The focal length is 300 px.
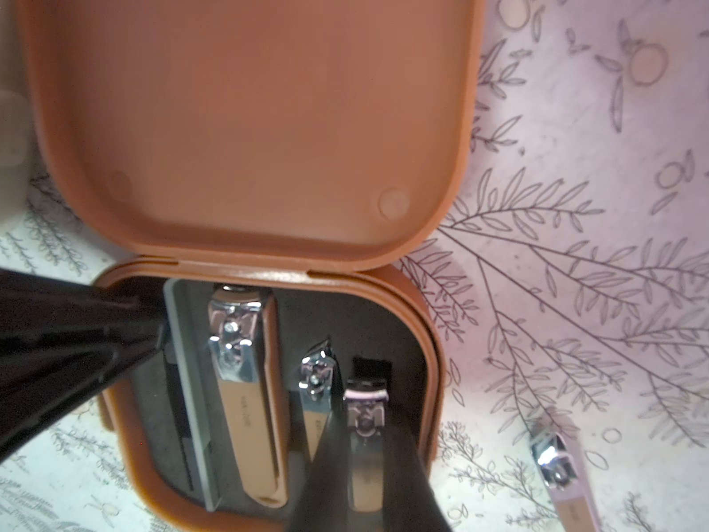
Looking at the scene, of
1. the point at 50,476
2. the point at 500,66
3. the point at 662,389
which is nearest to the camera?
the point at 500,66

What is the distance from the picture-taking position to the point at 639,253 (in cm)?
8.2

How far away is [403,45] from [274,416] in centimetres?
10.5

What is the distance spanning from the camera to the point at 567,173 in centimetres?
7.8

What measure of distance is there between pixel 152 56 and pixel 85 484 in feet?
0.61

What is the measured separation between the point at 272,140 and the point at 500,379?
100 millimetres

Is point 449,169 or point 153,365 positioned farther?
point 153,365

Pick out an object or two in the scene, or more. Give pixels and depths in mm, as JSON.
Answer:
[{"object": "spare clipper", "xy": [563, 474], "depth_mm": 96}, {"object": "file", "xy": [190, 391], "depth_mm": 99}, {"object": "small clipper", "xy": [365, 479], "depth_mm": 98}, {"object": "open brown case", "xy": [429, 350], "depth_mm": 78}]

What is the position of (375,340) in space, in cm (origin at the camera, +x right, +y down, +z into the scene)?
(0.6, 2.1, 9.0)

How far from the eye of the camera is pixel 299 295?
0.09m

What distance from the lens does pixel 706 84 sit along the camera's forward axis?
67 millimetres

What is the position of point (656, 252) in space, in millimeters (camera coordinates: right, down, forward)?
(85, -3, 81)

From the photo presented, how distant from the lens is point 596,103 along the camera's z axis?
72 millimetres

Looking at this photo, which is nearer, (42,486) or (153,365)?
(153,365)

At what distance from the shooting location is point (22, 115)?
8.4cm

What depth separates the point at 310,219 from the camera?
83 mm

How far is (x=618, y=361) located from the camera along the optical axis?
0.09 m

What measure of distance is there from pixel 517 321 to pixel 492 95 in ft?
0.20
